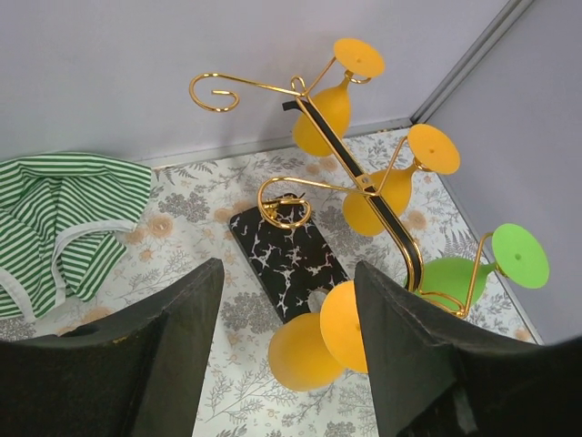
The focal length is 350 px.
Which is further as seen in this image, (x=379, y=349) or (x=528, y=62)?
(x=528, y=62)

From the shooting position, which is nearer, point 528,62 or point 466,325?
point 466,325

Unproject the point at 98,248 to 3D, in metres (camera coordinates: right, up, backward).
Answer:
(-0.288, -0.038, -0.520)

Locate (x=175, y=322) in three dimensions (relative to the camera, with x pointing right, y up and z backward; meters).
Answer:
(-0.031, -0.026, -0.093)

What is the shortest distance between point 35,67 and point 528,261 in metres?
0.610

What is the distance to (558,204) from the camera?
66.7 centimetres

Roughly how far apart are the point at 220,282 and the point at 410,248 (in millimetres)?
259

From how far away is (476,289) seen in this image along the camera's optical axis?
1.423ft

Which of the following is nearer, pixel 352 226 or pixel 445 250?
pixel 352 226

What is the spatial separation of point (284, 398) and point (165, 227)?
1.088 ft

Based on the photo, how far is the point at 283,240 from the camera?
618 millimetres

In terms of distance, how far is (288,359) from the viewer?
36.3cm

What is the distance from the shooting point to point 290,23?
0.496 m

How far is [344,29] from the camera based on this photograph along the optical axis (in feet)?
1.791

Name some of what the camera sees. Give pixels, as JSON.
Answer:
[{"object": "wine glass rack", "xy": [355, 169]}]

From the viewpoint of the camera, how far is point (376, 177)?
0.504m

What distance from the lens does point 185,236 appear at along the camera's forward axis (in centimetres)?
59.4

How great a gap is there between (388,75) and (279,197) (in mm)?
330
